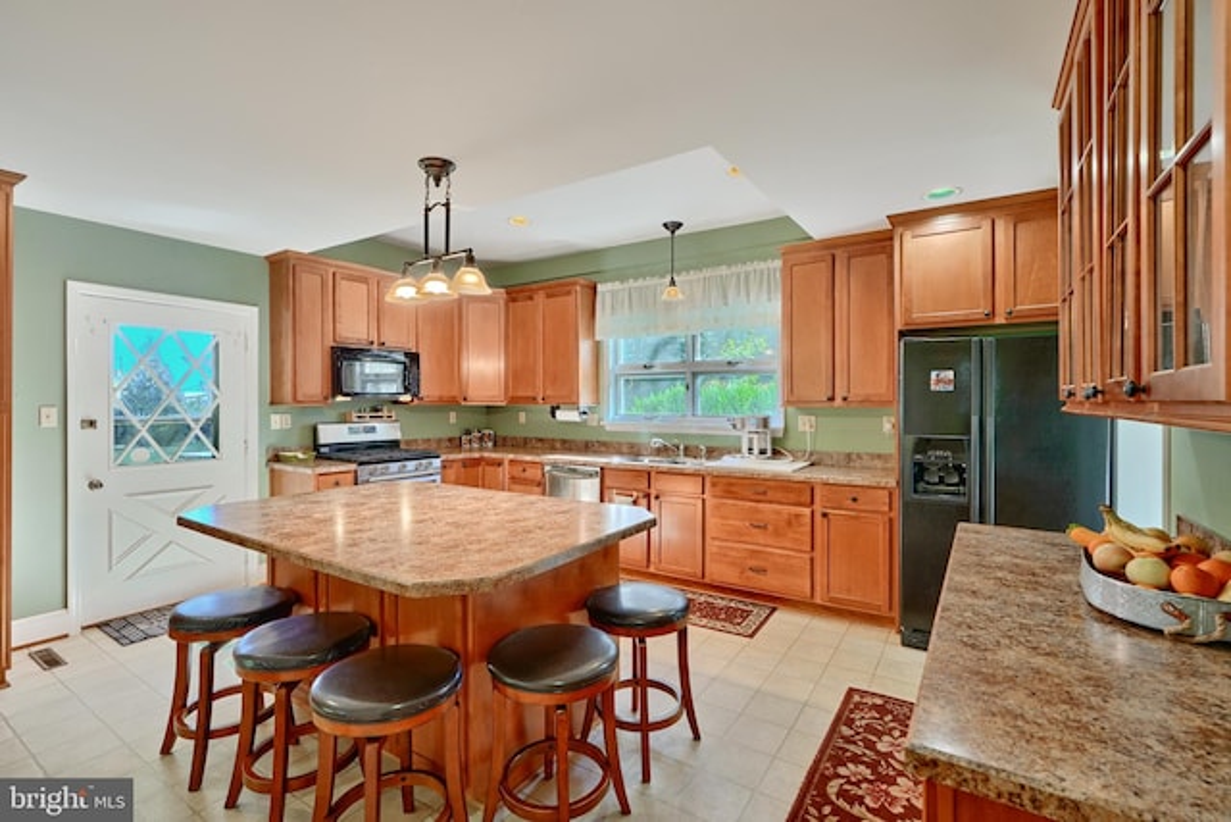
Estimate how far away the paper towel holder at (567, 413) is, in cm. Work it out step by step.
Opposite edges: (549, 413), (590, 415)
Real span ≈ 36.7 cm
Span in the image = √((590 - 549)² + (415 - 413)²) = 41 px
Focal length ≈ 570 px
Distance = focal length × real span / span in the image = 570 × 36.7 / 41 = 510.2 cm
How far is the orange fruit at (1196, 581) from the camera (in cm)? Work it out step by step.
Opposite edges: (1170, 579), (1229, 579)
Real span ≈ 11.9 cm
Span in the image = 1229 - 1170 = 59 px
Distance = focal length × real span / span in the image = 570 × 11.9 / 59 = 115.0 cm
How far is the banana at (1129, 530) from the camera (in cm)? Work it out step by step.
Opposite edges: (1099, 508), (1169, 549)
Real span ≈ 19.5 cm
Span in the image = √((1169 - 1099)² + (549 - 508)²) = 81 px
Distance = focal length × real span / span in the image = 570 × 19.5 / 81 = 137.2 cm
